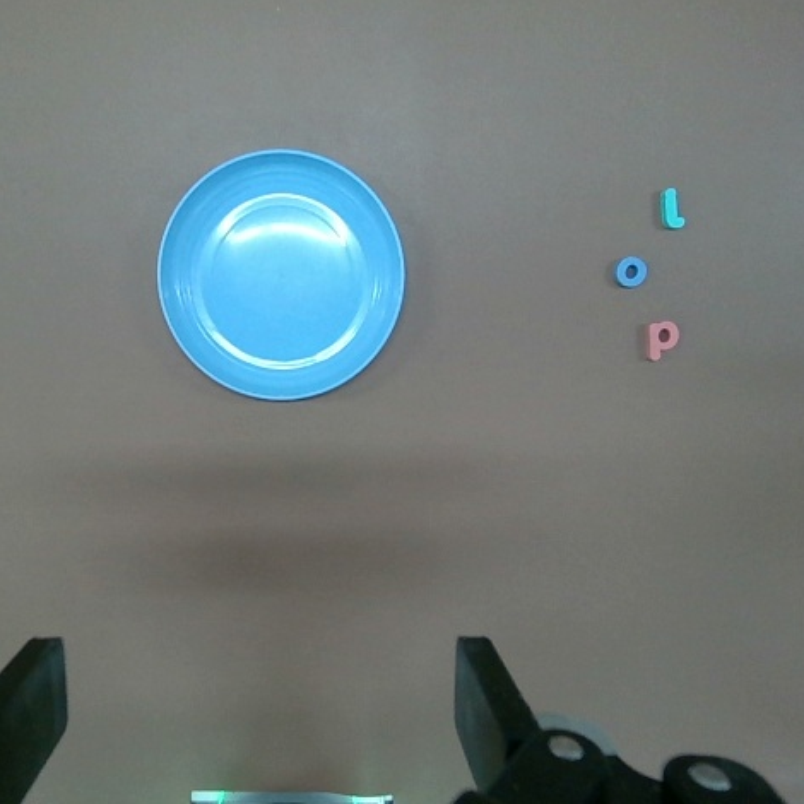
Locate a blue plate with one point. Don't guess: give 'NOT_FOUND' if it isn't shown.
(281, 274)
